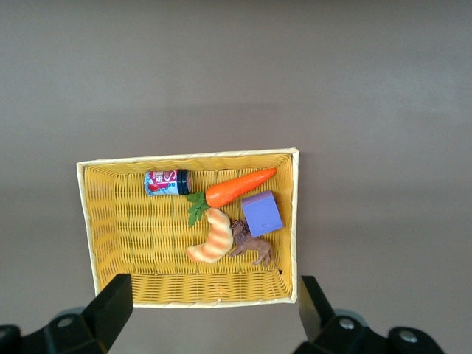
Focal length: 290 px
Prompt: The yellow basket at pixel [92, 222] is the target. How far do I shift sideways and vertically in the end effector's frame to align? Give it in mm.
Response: Left 256 mm, down 64 mm

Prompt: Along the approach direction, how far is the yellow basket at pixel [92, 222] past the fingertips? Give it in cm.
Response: 36.1 cm

